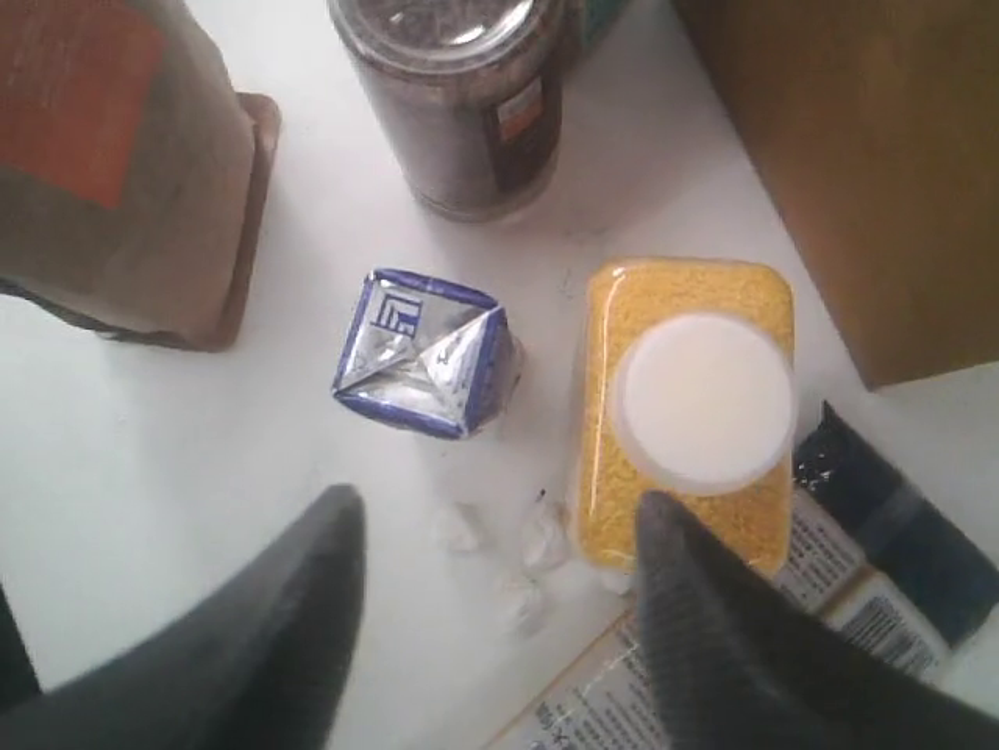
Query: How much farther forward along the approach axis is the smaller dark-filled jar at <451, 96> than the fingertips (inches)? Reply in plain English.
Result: Along the gripper's pointing direction, the smaller dark-filled jar at <451, 96> lies ahead of the fingertips by 5.7 in.
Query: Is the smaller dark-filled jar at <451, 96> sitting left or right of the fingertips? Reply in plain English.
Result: The smaller dark-filled jar at <451, 96> lies to the gripper's left.
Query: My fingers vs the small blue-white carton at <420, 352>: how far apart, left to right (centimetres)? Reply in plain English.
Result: Measured left/right from the fingertips, the small blue-white carton at <420, 352> sits 2.1 cm to the left.
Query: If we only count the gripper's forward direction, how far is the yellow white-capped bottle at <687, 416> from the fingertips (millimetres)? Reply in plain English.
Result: The along-axis distance from the fingertips to the yellow white-capped bottle at <687, 416> works out to 46 mm.
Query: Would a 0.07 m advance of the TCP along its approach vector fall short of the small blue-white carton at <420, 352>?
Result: Yes
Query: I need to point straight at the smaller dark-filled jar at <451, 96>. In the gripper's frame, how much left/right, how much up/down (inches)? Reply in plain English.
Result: The in-plane displacement from the gripper axis to the smaller dark-filled jar at <451, 96> amounts to 0.5 in to the left and 2.4 in up.
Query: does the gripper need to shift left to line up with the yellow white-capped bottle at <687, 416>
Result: No
